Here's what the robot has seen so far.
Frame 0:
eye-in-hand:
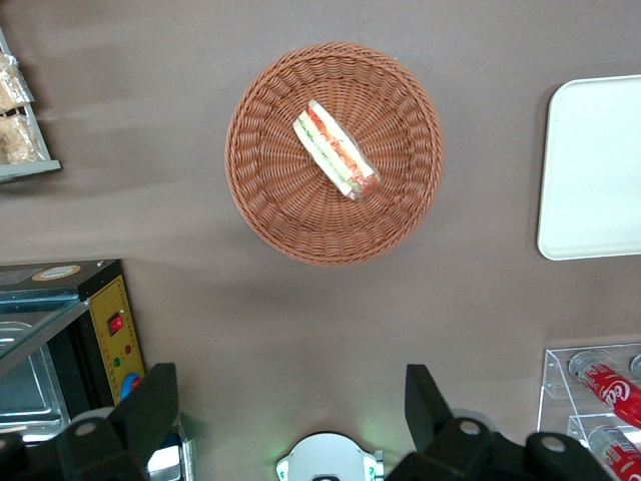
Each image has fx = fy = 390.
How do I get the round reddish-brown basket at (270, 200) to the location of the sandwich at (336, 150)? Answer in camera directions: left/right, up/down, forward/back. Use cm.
Right: 9.3 cm, up: 5.0 cm, back: 10.2 cm.
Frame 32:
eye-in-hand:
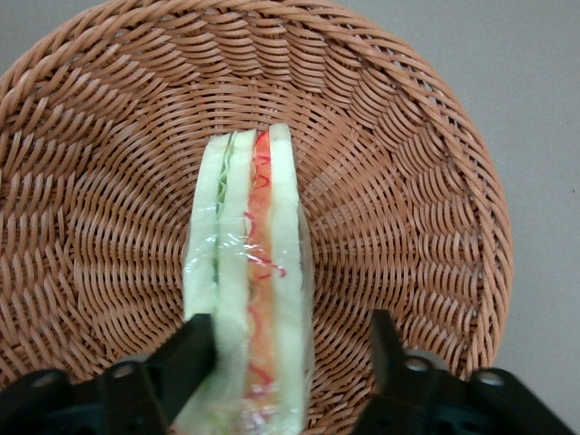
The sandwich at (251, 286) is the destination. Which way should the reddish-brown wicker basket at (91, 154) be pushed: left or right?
Right.
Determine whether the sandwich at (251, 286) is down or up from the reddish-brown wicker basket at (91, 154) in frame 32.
Down.
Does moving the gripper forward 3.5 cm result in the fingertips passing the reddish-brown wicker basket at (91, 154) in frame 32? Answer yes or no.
No.
